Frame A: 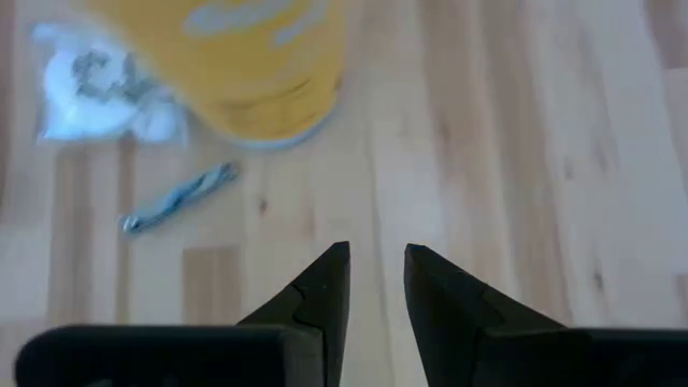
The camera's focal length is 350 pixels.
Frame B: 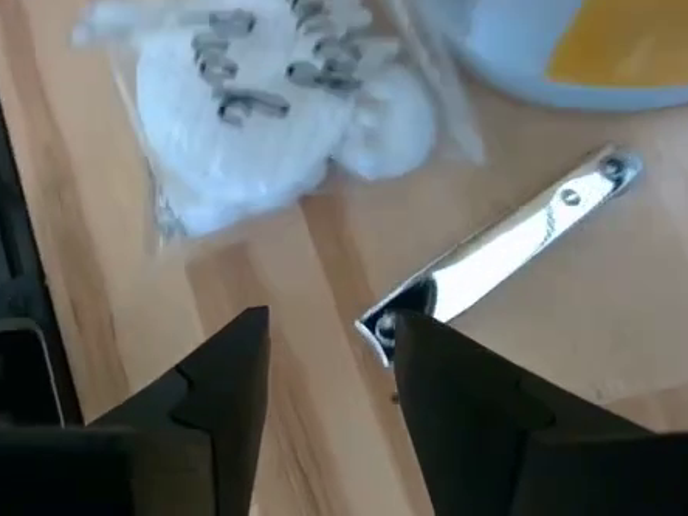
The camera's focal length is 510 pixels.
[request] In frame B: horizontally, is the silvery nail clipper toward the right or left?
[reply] right
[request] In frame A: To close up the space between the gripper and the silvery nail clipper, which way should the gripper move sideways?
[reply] left
